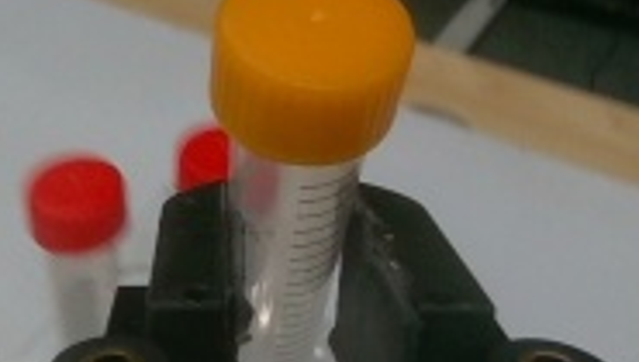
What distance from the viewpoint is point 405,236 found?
3.57 inches

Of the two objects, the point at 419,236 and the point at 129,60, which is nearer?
the point at 419,236

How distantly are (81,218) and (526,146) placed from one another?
0.316m

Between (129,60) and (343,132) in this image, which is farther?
(129,60)

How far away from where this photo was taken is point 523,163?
1.237ft

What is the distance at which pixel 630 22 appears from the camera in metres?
1.819

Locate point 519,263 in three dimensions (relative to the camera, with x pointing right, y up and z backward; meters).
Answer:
(0.082, -0.035, -0.326)

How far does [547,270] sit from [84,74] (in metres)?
0.246

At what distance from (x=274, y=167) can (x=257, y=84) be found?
0.012 meters

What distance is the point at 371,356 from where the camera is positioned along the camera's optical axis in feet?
0.288

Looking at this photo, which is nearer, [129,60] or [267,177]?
[267,177]

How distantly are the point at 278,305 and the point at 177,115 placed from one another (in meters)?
0.282

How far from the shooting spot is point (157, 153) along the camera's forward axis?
1.147 ft

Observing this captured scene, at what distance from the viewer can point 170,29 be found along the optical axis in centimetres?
43.2

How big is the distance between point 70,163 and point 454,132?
267mm

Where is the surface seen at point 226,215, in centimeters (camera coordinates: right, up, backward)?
(-1.2, -0.4, -9.3)

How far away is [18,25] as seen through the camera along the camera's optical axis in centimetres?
41.9

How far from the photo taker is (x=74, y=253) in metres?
0.147

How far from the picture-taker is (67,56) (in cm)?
40.1

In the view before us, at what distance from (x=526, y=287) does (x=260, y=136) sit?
0.849 ft

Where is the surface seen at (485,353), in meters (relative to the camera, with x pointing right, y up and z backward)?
(0.016, -0.017, -0.077)
